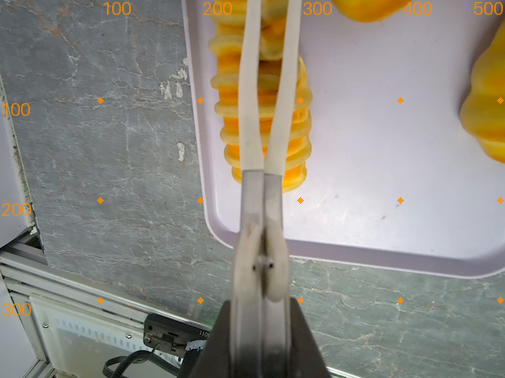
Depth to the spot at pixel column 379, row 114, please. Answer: ~16cm
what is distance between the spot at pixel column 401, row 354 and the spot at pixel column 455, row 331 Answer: ~7cm
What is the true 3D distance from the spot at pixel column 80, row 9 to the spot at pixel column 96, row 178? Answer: ~14cm
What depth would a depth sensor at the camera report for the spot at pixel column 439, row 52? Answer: ~14cm
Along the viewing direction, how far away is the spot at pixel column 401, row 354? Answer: ~28cm
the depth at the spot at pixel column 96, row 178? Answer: ~23cm
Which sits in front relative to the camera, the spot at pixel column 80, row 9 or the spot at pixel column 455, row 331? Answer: the spot at pixel column 80, row 9
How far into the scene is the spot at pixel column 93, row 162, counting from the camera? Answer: ~22cm
